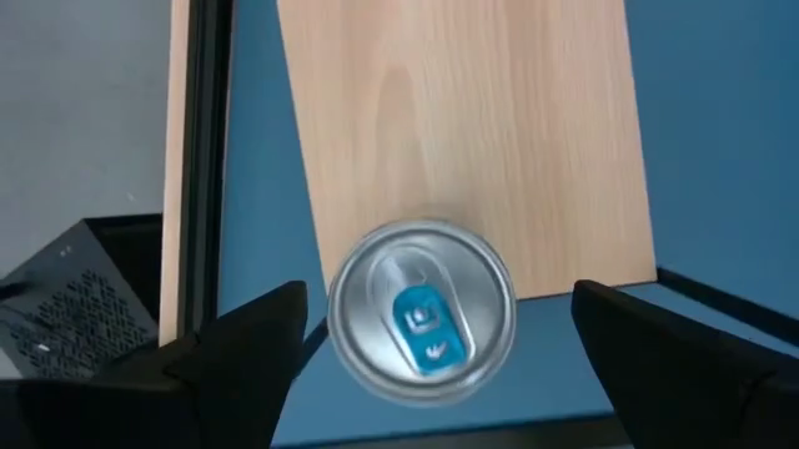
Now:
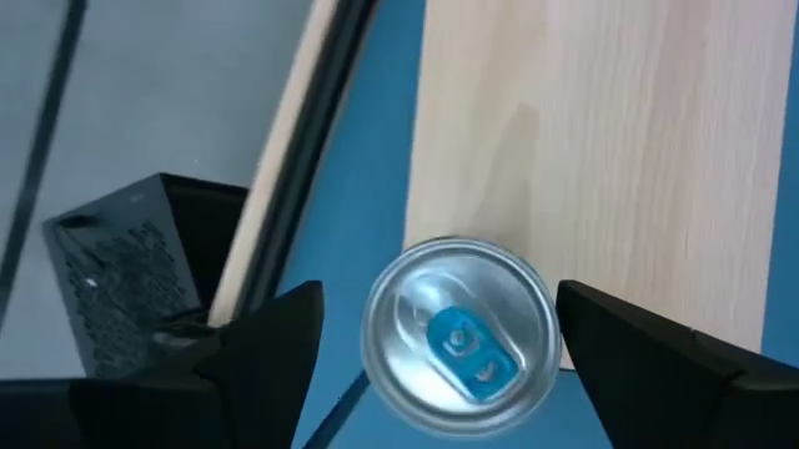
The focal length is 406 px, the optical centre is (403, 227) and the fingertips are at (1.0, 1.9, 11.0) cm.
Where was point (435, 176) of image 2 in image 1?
[327, 161]
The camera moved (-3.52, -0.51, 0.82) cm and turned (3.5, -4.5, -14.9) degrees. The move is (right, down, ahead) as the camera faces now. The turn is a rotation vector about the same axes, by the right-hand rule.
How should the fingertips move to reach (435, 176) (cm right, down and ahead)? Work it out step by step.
In image 1: (327, 161)
Lens distortion: small
Without the rotation = (327, 161) rotated by (-3.5, 4.5, 14.9) degrees = (376, 174)
Parallax in x = 376 − 435 = -59 px
Pixels from centre = 376 − 403 = -27 px
Depth = (focal length × move right − pixels from centre × move ahead) / parallax = (406 × (-3.52) − (-27) × 0.82) / (-59) = (-1429.12 − (-22.14)) / (-59) = -1406.98 / (-59) = 23.8 cm
Right of the camera = (x − centre x) × depth / focal length = (435 − 403) × 23.8 / 406 = 1.9 cm
Down from the camera = (y − centre y) × depth / focal length = (176 − 227) × 23.8 / 406 = -3.0 cm
Offset = (right, down, depth) − fingertips = (1.9, -3.0, 23.8) − (1.0, 1.9, 11.0) = (0.9, -4.9, 12.8) cm
Between the fingers? no
